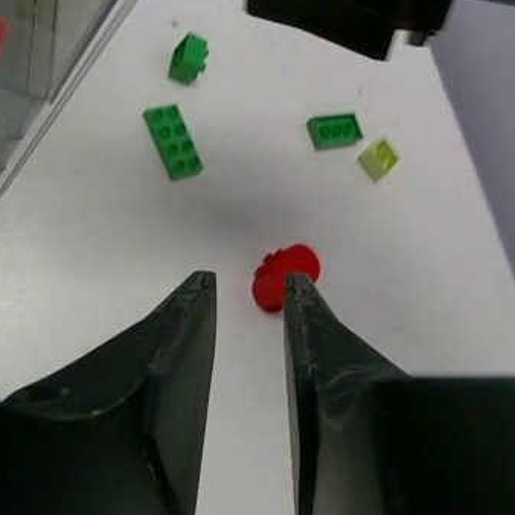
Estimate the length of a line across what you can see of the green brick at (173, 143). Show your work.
Actual size ≈ 6.5 cm
Opposite edges: (158, 108), (188, 176)
Size in the image = √((188 − 158)² + (176 − 108)²) = 74 px
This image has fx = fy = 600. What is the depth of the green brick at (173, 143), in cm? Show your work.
Depth = focal length × actual size / size in the image = 600 × 6.5 / 74 = 52.7 cm
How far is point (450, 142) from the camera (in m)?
0.763
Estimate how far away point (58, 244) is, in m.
0.443
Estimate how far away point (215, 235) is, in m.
0.522
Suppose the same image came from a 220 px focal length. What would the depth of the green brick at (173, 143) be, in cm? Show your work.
Depth = focal length × actual size / size in the image = 220 × 6.5 / 74 = 19.3 cm
